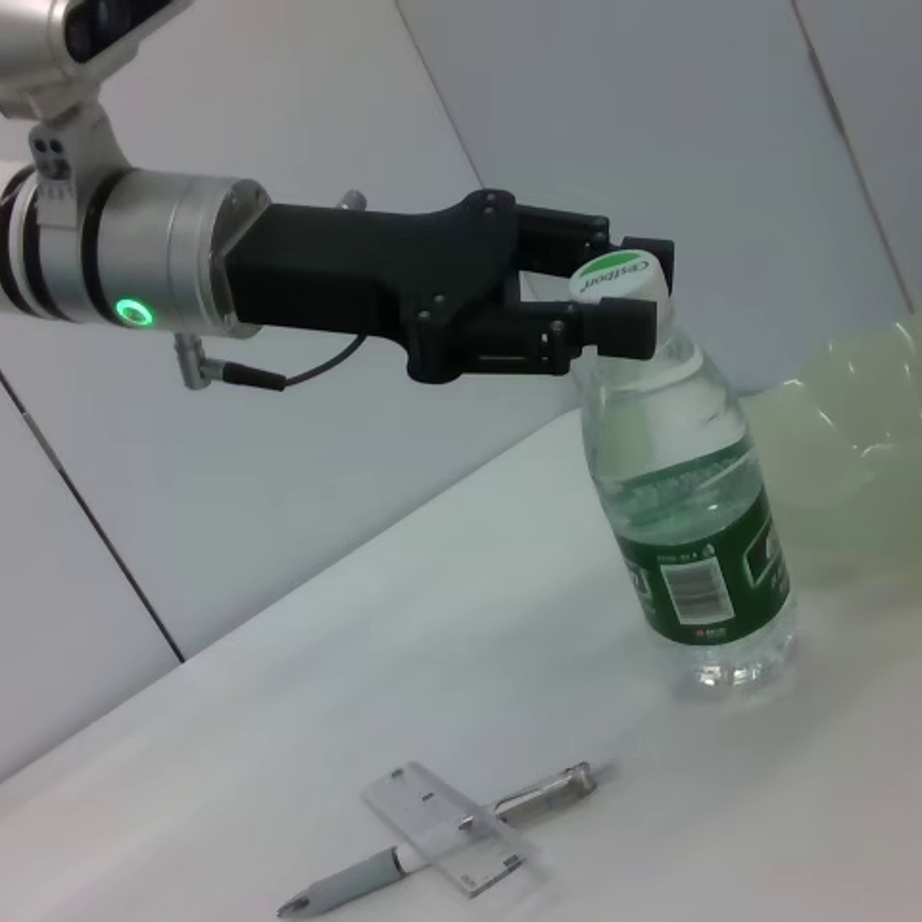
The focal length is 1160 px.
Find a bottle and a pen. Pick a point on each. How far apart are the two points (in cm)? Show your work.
Bottle: pixel (665, 431), depth ≈ 41.7 cm
Pen: pixel (561, 788), depth ≈ 46.2 cm
Difference in the image plane ≈ 14.5 cm
Depth difference = 46.2 - 41.7 = 4.5 cm
Straight-line distance = sqrt(difference in the image plane^2 + depth difference^2) = sqrt(14.5^2 + 4.5^2) = 15.2 cm
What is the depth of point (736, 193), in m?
0.72
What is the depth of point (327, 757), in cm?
59.9
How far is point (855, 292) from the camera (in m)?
0.69
